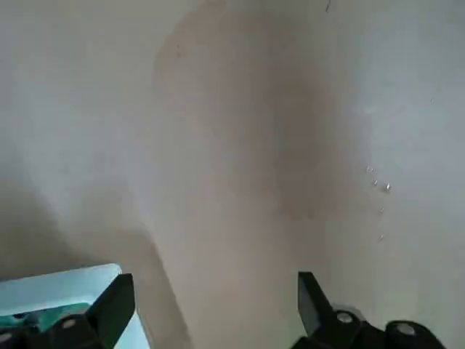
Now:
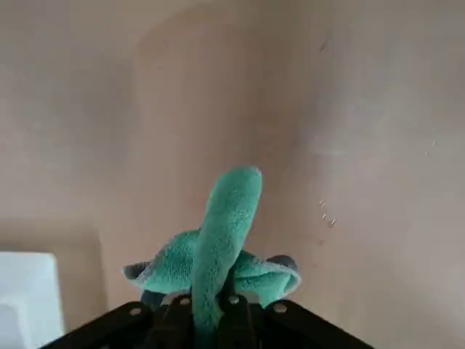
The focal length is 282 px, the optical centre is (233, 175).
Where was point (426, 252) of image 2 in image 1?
out of view
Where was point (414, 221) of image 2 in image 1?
out of view
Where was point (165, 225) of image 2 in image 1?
[212, 218]
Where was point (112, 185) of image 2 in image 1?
[157, 186]
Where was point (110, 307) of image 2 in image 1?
[175, 313]
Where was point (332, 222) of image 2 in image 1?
[387, 187]
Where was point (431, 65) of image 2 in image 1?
out of view
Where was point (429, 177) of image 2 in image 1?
out of view
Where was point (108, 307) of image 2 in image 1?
[174, 313]
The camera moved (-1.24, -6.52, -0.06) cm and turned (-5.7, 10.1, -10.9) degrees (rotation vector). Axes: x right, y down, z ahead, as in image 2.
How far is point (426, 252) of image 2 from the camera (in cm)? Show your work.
In image 1: out of view, so can't triangulate
Depth: about 49.6 cm
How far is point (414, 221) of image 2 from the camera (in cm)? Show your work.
In image 1: out of view, so can't triangulate
Depth: about 46.3 cm
